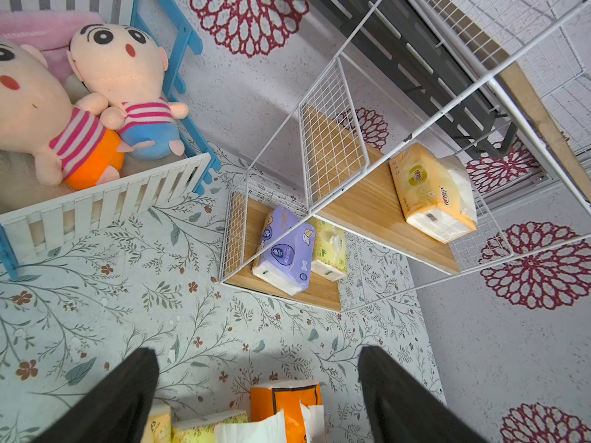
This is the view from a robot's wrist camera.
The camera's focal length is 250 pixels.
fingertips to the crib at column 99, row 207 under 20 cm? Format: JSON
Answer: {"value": false}
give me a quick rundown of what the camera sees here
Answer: The view is tilted, with two dark gripper fingers at the bottom edge over a pale surface printed with leaves and flowers. Upper left has plush dolls in striped tops inside a white-railed crib with blue posts, and a white wire rack with wooden shelves on the right holds soft packs that look like tissues. More packs, including an orange one, sit near the gripper, and the white wall behind has red lacy round patterns.
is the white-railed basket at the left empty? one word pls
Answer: No
